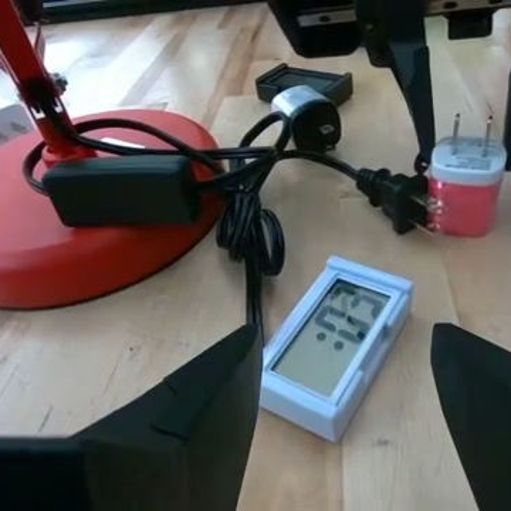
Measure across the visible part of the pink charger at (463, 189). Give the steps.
Physical size ≈ 4.2 cm
Edge pixels: (456, 234), (472, 137)
Size in pixels = sqrt((472 - 456)^2 + (234 - 137)^2) = 98 px
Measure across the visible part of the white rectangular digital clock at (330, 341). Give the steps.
Physical size ≈ 3.5 cm
Edge pixels: (288, 317), (378, 368)
Size in pixels = sqrt((378 - 288)^2 + (368 - 317)^2) = 103 px
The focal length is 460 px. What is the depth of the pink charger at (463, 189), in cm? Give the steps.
Distance from the camera = focal length * physical size / size in pixels = 460 * 4.2 / 98 = 19.7 cm
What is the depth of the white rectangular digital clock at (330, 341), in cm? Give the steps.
Distance from the camera = focal length * physical size / size in pixels = 460 * 3.5 / 103 = 15.6 cm
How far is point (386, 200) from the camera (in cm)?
21.3
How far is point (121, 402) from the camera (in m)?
0.158
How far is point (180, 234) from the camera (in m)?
0.208
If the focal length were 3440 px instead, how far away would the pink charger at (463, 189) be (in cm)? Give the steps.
Distance from the camera = focal length * physical size / size in pixels = 3440 * 4.2 / 98 = 147.4 cm
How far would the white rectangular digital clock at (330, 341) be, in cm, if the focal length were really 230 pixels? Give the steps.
Distance from the camera = focal length * physical size / size in pixels = 230 * 3.5 / 103 = 7.8 cm
